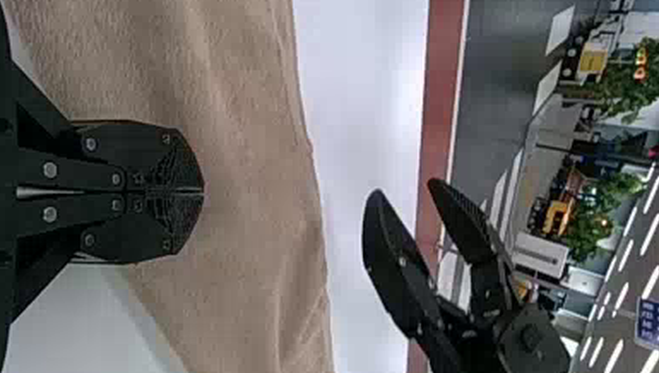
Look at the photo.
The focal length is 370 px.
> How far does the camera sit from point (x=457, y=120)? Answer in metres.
3.194 m
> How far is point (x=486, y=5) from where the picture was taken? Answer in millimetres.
3048 mm
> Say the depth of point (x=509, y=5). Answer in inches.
139.3 in
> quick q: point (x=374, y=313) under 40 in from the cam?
yes
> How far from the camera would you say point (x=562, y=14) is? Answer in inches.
236.0 in
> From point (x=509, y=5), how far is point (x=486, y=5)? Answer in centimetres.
69.0 cm
